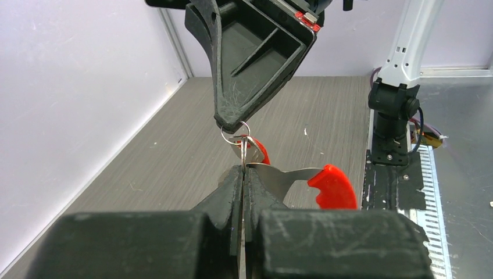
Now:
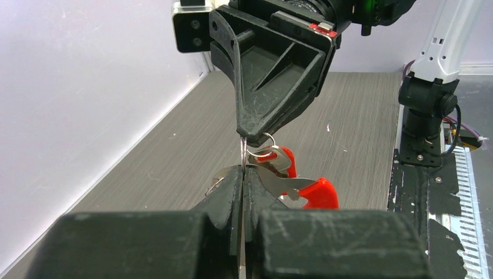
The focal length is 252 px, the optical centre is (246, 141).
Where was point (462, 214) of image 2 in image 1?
[427, 208]
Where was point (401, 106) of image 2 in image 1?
[371, 110]
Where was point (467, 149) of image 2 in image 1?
[430, 147]
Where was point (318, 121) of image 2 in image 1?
[296, 124]
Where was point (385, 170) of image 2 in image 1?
[359, 170]
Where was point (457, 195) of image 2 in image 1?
[422, 190]
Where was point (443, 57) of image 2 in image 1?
[406, 64]
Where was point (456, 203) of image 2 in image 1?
[422, 198]
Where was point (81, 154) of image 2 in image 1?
[58, 168]
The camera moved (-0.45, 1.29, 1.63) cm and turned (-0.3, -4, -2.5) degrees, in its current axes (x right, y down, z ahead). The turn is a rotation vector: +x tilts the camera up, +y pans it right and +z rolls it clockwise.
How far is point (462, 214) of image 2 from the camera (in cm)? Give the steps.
In image 1: (427, 208)
Lens distortion: small
Corrected for the turn = (427, 208) rotated by (0.3, 4, 2.5) degrees = (451, 219)
Shift in x = 451 - 462 = -11 px
Pixels from centre = 451 - 246 = 205 px
Depth = (focal length · move right - pixels from centre · move ahead) / shift = (252 · (-0.45) - 205 · 1.63) / (-11) = (-113.4 - 334.15) / (-11) = -447.55 / (-11) = 40.7 cm
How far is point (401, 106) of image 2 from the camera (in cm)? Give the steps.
In image 1: (371, 110)
Lens distortion: small
Corrected for the turn = (371, 110) rotated by (0.3, 4, 2.5) degrees = (395, 114)
Shift in y = 114 - 106 = 8 px, too small to triangulate
Depth ≈ 63.6 cm
